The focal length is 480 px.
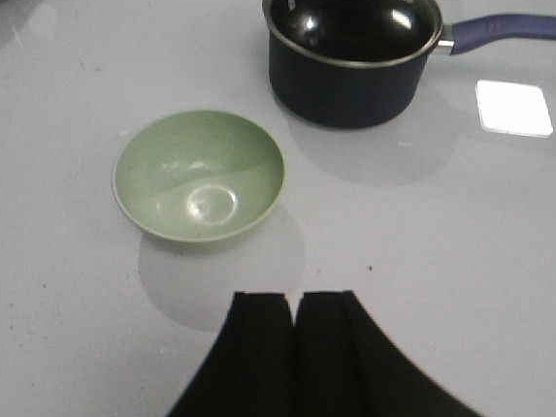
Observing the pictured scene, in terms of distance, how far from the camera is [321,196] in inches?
17.26

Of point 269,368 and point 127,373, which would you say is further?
point 127,373

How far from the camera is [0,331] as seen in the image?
35.5cm

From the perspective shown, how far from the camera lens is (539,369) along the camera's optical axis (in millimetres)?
357

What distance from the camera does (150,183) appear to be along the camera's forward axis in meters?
0.430

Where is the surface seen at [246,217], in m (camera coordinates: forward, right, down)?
(0.423, -0.027, 0.008)

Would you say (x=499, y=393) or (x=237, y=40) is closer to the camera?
(x=499, y=393)

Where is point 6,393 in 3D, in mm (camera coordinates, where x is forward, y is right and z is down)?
(333, -185, 126)

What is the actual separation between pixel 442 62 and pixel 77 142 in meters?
0.409

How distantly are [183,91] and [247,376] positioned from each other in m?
0.460

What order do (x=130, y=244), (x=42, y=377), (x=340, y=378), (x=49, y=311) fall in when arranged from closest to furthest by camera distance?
(x=340, y=378) → (x=42, y=377) → (x=49, y=311) → (x=130, y=244)

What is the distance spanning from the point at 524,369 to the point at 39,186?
16.66 inches

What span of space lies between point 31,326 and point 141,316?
0.078m

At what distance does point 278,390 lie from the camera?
81mm

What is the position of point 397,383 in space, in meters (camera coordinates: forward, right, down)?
(0.080, 0.020, 0.029)

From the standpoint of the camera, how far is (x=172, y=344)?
0.356 metres

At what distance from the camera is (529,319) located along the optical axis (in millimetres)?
378

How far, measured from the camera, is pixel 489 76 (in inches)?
21.44

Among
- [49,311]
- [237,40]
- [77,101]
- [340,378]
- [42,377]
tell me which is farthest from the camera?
[237,40]

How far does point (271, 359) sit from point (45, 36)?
57.1 centimetres

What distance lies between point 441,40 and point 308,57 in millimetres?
141

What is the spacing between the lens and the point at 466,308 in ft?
1.251
